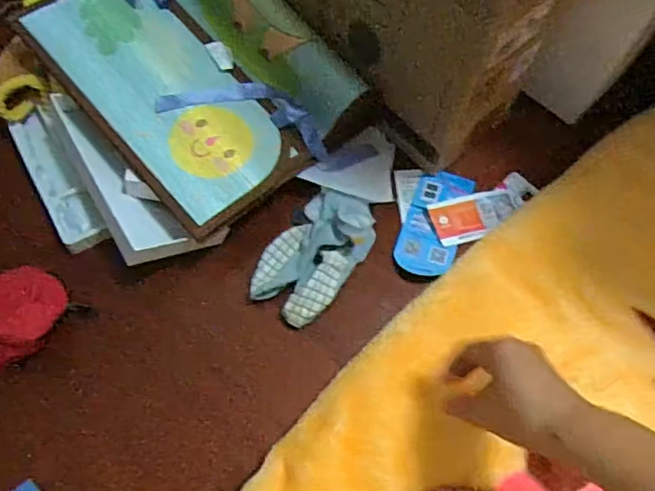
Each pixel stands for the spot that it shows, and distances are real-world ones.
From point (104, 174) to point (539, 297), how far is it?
43.4 centimetres

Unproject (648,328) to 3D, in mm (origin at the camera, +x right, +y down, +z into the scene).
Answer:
(307, 79, 558)

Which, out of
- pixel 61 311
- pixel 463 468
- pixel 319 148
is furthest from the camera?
pixel 319 148

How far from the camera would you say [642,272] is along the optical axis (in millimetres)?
584

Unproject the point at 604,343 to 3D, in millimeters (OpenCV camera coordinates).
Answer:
(257, 91, 543)

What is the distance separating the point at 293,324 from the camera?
22.28 inches

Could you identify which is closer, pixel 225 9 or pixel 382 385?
pixel 382 385

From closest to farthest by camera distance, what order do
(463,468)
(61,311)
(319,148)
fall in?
1. (463,468)
2. (61,311)
3. (319,148)

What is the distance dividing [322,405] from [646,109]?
19.66 inches

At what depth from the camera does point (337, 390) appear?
0.523 m

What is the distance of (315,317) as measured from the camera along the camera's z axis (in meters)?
0.569

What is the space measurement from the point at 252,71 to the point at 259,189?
147mm

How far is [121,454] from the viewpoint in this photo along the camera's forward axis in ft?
1.703

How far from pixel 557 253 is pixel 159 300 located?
39.5 centimetres

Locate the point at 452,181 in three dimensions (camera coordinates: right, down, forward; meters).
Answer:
(0.139, -0.071, 0.649)

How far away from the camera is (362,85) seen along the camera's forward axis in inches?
24.92

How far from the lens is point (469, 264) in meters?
0.570

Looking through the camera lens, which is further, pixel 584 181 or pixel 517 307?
pixel 584 181

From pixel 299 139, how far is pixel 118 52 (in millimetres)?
210

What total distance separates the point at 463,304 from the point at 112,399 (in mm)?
338

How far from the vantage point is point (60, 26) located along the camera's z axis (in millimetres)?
606

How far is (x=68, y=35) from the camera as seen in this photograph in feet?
1.981

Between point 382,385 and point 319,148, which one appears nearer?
point 382,385
